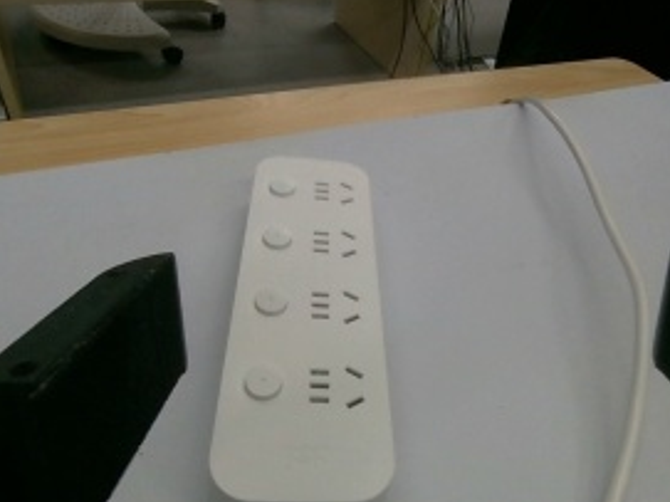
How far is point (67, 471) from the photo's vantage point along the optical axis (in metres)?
0.067

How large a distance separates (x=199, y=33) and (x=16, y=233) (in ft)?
6.049

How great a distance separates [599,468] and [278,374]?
15.3 centimetres

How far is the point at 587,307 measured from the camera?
0.310 metres

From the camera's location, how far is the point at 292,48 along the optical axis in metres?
1.949

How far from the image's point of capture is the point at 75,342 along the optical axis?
0.069 metres

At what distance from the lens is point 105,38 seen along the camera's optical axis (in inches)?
64.97

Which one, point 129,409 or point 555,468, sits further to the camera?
point 555,468

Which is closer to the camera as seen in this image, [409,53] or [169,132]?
[169,132]

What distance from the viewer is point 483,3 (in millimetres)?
1693

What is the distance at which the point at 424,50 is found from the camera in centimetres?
169.2

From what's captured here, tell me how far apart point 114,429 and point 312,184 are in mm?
244

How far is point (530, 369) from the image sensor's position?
0.898 ft

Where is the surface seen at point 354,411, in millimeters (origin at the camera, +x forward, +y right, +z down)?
(211, 8, 63)

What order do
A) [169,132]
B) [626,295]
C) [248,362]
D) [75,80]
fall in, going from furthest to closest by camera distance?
[75,80] > [169,132] > [626,295] > [248,362]

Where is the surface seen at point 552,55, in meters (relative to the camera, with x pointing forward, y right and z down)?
(1.243, 0.520, -0.466)

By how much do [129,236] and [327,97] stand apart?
0.251 meters
